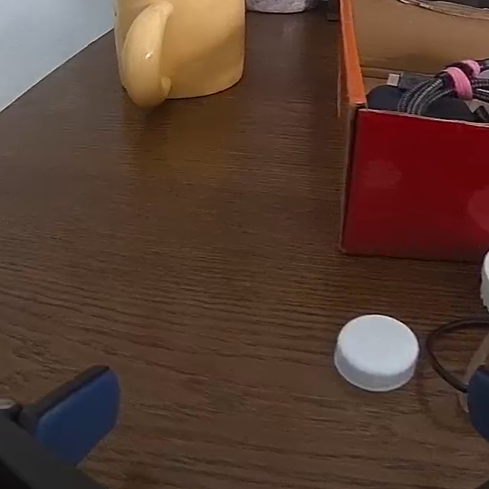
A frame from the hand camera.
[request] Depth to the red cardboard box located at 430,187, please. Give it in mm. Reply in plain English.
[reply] The z-distance from the camera to the red cardboard box located at 430,187 is 215 millimeters.
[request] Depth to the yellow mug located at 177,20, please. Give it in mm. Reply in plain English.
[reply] The z-distance from the camera to the yellow mug located at 177,20 is 333 millimeters.
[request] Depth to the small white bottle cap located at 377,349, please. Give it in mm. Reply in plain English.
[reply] The z-distance from the camera to the small white bottle cap located at 377,349 is 189 millimeters.
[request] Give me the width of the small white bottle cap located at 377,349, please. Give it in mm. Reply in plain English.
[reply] In reality, the small white bottle cap located at 377,349 is 28 millimeters wide.
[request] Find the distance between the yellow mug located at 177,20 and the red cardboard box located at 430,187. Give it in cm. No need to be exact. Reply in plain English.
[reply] The actual distance between the yellow mug located at 177,20 and the red cardboard box located at 430,187 is close to 21 centimeters.
